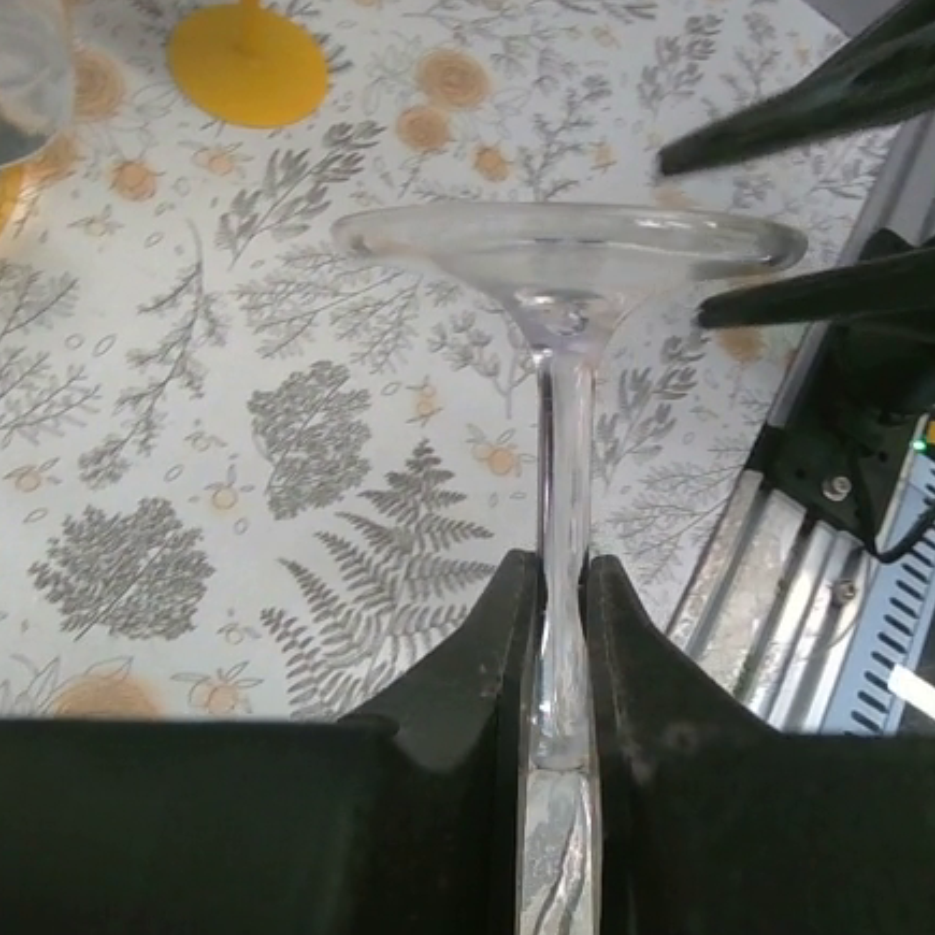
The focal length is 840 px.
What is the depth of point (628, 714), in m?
0.079
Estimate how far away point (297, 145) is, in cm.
41.0
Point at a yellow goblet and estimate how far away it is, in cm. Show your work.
Location: (248, 63)
Endpoints: (173, 34), (310, 34)
Apparent size = 310 - 173 = 137 px
True size ≈ 6.6 cm
Depth = focal length × true size / apparent size = 840 × 6.6 / 137 = 40.5 cm
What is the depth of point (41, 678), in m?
0.305
